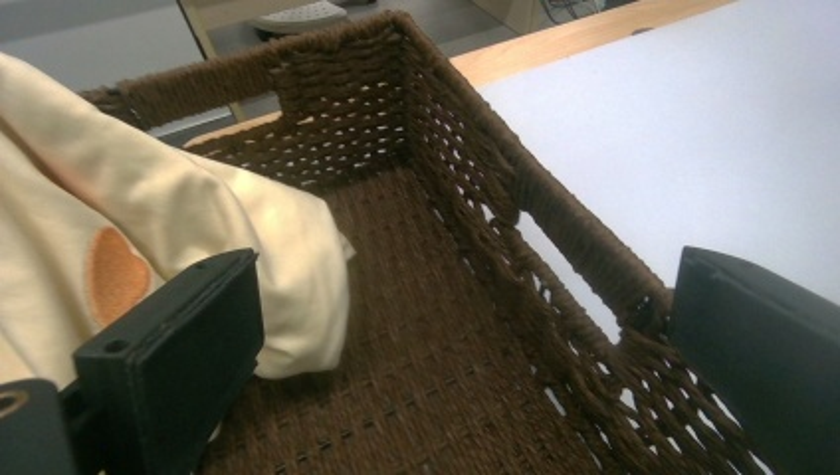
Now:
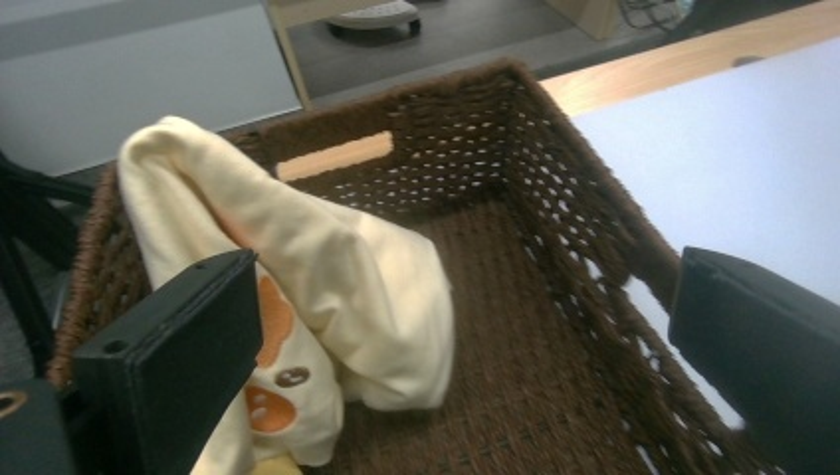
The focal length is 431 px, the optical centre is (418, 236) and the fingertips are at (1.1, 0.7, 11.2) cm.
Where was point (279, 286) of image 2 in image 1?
[128, 239]
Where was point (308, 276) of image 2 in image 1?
[162, 226]
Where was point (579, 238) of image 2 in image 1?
[473, 184]
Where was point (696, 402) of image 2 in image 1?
[584, 325]
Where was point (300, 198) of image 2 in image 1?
[141, 137]
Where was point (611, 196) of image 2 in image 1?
[490, 129]
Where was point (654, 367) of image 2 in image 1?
[547, 299]
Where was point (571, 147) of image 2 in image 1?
[452, 88]
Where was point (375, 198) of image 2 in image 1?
[273, 169]
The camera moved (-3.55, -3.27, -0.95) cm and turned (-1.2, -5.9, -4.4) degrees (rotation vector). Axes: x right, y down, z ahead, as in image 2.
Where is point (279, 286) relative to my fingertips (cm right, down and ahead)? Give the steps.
Match in image 1: (128, 239)
Lens distortion: small
With the camera's turn undone = (128, 239) rotated by (1.2, 5.9, 4.4) degrees = (189, 211)
Disparity in x = 189 - 279 = -90 px
Pixels from centre = 189 - 418 = -229 px
Depth = (focal length × move right - pixels from centre × move ahead) / disparity = (431 × (-3.55) - (-229) × (-0.95)) / (-90) = (-1530.05 - 217.55) / (-90) = -1747.6 / (-90) = 19.4 cm
Right of the camera = (x - centre x) × depth / focal length = (279 - 418) × 19.4 / 431 = -6.3 cm
Down from the camera = (y - centre y) × depth / focal length = (286 - 236) × 19.4 / 431 = 2.3 cm
From the fingertips = (right, down, depth) - fingertips = (-6.3, 2.3, 19.4) - (1.1, 0.7, 11.2) = (-7.4, 1.6, 8.2) cm
Is that point where the fingertips would close? no
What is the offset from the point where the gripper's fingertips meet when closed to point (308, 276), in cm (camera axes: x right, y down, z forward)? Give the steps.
Match in image 1: (162, 226)
Lens distortion: small
With the camera's turn undone = (162, 226) rotated by (1.2, 5.9, 4.4) degrees = (220, 201)
Disparity in x = 220 - 308 = -88 px
Pixels from centre = 220 - 418 = -198 px
Depth = (focal length × move right - pixels from centre × move ahead) / disparity = (431 × (-3.55) - (-198) × (-0.95)) / (-88) = (-1530.05 - 188.1) / (-88) = -1718.15 / (-88) = 19.5 cm
Right of the camera = (x - centre x) × depth / focal length = (308 - 418) × 19.5 / 431 = -5.0 cm
Down from the camera = (y - centre y) × depth / focal length = (276 - 236) × 19.5 / 431 = 1.8 cm
From the fingertips = (right, down, depth) - fingertips = (-5.0, 1.8, 19.5) - (1.1, 0.7, 11.2) = (-6.1, 1.1, 8.3) cm
Is that point where the fingertips would close? no
